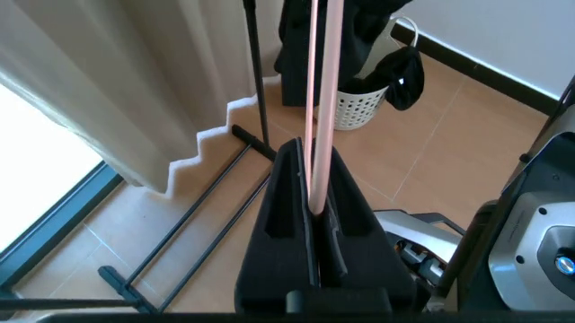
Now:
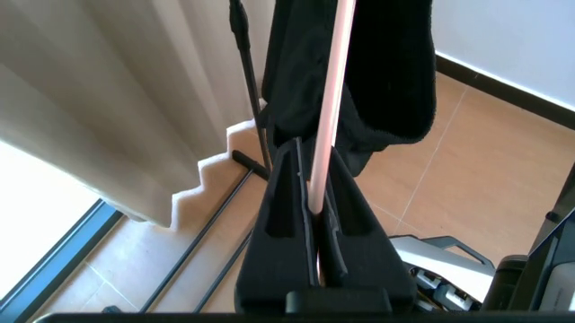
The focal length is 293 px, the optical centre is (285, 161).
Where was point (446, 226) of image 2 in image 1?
[435, 205]
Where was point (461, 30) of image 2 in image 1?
[464, 20]
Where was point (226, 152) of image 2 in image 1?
[226, 125]
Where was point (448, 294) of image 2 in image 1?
[432, 267]
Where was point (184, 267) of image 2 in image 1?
[179, 233]
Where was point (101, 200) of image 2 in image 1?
[103, 163]
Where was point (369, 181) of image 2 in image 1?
[364, 162]
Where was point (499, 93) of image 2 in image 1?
[496, 85]
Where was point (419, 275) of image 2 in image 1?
[406, 249]
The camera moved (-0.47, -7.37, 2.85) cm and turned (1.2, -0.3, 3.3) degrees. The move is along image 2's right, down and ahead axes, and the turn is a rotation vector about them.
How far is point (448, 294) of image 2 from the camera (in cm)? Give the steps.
Same point in image 1: (432, 267)
Lens distortion: small
With the camera's turn undone = (432, 267) rotated by (-1.2, 0.3, -3.3) degrees = (441, 265)
Shift in y = 265 − 294 = -29 px
Pixels from centre = 265 − 161 = 104 px
Depth = (focal length × move down − pixels from centre × move ahead) / shift = (293 × (-7.37) − 104 × 2.85) / (-29) = (-2159.41 − 296.4) / (-29) = -2455.81 / (-29) = 84.7 cm
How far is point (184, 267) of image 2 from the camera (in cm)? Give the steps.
Same point in image 1: (179, 233)
Lens distortion: small
With the camera's turn undone = (179, 233) rotated by (-1.2, 0.3, -3.3) degrees = (185, 245)
Shift in y = 245 − 267 = -22 px
Pixels from centre = 245 − 161 = 84 px
Depth = (focal length × move down − pixels from centre × move ahead) / shift = (293 × (-7.37) − 84 × 2.85) / (-22) = (-2159.41 − 239.4) / (-22) = -2398.81 / (-22) = 109.0 cm
